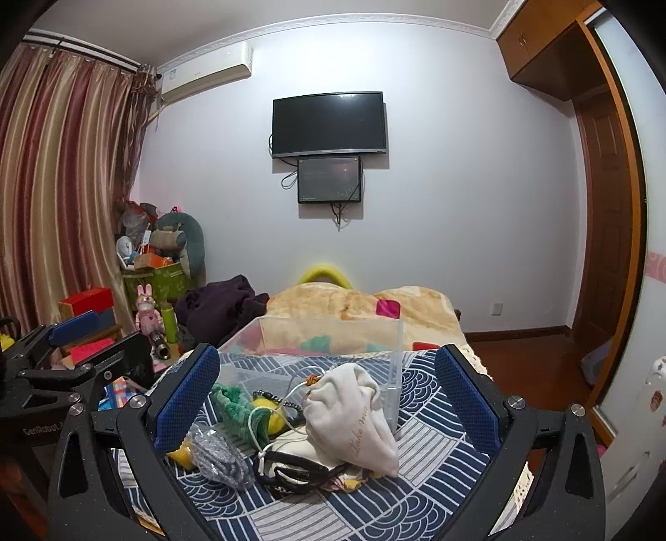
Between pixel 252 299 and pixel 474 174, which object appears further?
pixel 474 174

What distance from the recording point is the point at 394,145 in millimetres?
1433

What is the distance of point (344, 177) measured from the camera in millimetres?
1466

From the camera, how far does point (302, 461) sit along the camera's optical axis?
0.194 m

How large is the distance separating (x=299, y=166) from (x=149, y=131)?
1562 millimetres

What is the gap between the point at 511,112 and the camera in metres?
1.205

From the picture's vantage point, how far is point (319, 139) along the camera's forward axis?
4.717 ft

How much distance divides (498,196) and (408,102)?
864 mm

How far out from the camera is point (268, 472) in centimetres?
18.6

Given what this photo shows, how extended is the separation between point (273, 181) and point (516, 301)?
1.948 meters

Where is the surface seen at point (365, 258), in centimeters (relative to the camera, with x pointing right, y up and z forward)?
(25.4, 11.6, 163.4)

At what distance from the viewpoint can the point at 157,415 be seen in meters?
0.061

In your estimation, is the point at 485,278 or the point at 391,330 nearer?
the point at 391,330

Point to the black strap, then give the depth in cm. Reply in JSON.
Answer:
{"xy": [300, 466], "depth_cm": 19.0}

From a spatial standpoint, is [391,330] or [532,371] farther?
[532,371]

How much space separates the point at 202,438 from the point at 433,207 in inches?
64.15

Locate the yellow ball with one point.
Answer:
[275,420]

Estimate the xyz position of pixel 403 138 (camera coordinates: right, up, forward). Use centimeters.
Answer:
(49.1, 87.4, 141.3)

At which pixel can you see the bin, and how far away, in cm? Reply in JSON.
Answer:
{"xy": [329, 337], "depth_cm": 41.9}

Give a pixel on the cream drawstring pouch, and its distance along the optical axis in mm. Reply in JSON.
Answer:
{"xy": [354, 420], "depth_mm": 192}

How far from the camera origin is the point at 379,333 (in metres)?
0.392
